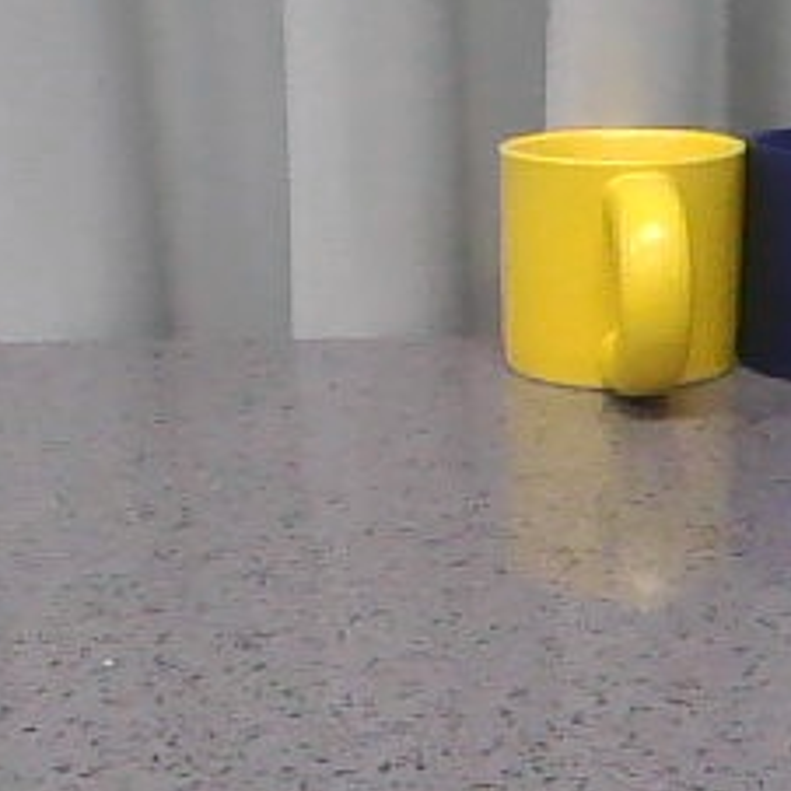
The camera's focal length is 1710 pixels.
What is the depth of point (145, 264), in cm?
70.3
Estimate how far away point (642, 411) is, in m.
0.586
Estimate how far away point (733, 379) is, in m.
0.621
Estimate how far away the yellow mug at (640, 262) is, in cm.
61.4
